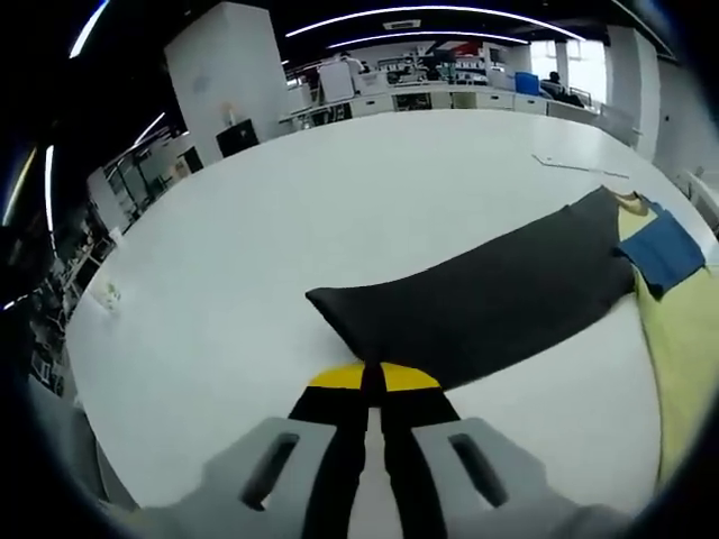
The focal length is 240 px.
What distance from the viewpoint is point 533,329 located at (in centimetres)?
11.7

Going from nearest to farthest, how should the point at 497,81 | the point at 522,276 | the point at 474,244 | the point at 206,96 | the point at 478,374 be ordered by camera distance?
the point at 478,374 → the point at 522,276 → the point at 474,244 → the point at 206,96 → the point at 497,81

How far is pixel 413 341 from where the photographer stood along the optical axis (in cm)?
12.7

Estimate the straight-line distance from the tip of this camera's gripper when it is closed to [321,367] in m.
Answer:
0.047

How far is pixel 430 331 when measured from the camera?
0.427 ft

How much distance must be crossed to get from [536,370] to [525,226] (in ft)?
0.505

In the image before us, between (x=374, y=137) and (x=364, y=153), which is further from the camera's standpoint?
(x=374, y=137)

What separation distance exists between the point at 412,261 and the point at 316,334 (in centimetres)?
10.4

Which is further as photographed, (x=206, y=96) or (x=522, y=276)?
(x=206, y=96)

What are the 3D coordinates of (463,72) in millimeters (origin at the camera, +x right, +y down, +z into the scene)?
(2141, -4391, 3773)

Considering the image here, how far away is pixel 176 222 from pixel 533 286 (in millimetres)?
721

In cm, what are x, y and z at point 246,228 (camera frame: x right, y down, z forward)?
(-18.6, -5.5, 32.3)

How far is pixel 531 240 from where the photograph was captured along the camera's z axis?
167 millimetres

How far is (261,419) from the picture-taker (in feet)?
0.417

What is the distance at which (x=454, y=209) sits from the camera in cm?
25.5

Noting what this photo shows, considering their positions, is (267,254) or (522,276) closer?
(522,276)

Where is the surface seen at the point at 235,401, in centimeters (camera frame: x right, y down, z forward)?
(-10.3, 10.5, 13.8)

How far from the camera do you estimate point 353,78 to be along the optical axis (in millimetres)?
1694

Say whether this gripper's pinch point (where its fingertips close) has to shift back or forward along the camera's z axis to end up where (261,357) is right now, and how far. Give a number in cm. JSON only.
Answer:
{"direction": "forward", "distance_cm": 4.0}

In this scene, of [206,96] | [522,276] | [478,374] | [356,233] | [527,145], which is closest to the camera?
[478,374]

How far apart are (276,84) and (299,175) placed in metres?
2.680

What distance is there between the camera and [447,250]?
8.25 inches

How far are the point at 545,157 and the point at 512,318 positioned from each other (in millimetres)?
406

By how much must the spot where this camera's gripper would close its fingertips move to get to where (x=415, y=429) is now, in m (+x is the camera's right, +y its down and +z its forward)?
(0.016, -0.001, -0.067)

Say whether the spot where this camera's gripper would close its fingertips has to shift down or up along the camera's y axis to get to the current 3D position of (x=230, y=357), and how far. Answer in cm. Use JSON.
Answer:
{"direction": "down", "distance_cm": 2.9}

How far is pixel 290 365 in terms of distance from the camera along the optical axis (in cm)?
15.7

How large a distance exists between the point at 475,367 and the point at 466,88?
2800mm
